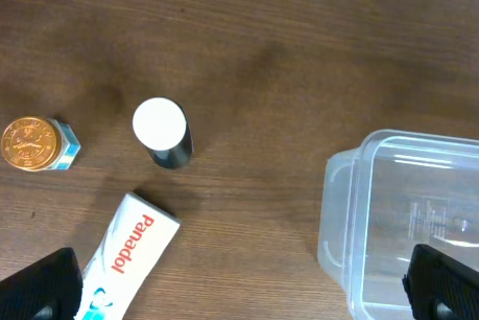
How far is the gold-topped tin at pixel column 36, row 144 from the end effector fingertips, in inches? approx 8.4 inches
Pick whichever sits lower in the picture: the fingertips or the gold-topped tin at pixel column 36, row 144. The fingertips are lower in the picture.
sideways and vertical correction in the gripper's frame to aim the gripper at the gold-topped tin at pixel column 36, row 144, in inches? Move 6.0 inches left and 1.4 inches down.
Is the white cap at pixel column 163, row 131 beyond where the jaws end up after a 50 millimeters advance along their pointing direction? yes
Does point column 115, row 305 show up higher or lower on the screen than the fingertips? Point column 115, row 305 is lower in the picture.
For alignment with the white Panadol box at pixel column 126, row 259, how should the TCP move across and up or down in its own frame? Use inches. Go 3.7 inches left and 4.9 inches down.
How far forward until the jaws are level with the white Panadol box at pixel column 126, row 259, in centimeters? The white Panadol box at pixel column 126, row 259: 12.6 centimeters.
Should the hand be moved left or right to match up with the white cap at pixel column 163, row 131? Left!
